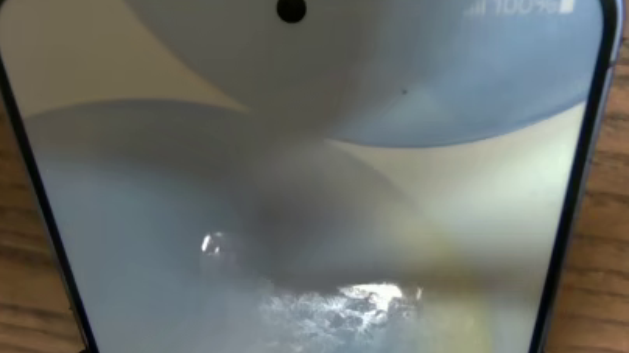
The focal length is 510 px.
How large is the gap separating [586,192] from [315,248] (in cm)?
4.3

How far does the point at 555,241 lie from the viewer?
0.071 metres

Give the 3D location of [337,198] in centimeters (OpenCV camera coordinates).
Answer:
(0.3, 0.3, 6.9)

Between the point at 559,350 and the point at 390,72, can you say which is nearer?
the point at 390,72

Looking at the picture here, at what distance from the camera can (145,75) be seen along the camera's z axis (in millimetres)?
63

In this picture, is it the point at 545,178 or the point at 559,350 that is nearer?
the point at 545,178

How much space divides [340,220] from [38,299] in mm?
60

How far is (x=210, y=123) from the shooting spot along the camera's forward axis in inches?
2.58

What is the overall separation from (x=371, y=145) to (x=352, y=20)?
1.6 cm

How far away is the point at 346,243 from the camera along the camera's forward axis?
0.237 feet

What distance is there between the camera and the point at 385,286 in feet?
0.247

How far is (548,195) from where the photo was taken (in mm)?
68

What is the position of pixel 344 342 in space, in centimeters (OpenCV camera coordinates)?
(0.5, 2.7, 8.0)

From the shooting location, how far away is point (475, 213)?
0.069m

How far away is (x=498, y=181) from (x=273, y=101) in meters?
0.032

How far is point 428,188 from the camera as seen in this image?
0.223ft

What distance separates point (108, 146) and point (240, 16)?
0.025 metres

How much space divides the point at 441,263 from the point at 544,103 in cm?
2.6

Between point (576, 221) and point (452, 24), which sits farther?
point (576, 221)

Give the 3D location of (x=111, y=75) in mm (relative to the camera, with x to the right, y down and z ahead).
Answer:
(-25, -12, 64)

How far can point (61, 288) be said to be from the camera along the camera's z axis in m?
0.090
